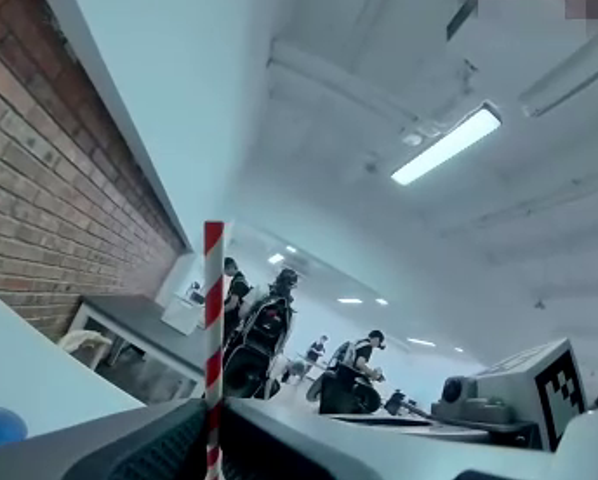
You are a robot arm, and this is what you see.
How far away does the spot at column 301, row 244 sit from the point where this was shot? 12 ft.
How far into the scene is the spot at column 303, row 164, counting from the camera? 12 ft.
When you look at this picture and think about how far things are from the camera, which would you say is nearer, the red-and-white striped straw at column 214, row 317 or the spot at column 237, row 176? The red-and-white striped straw at column 214, row 317.
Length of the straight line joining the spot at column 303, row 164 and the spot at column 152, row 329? 10 ft.
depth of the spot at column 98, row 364 6 ft.
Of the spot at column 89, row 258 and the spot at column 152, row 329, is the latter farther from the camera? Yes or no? Yes.
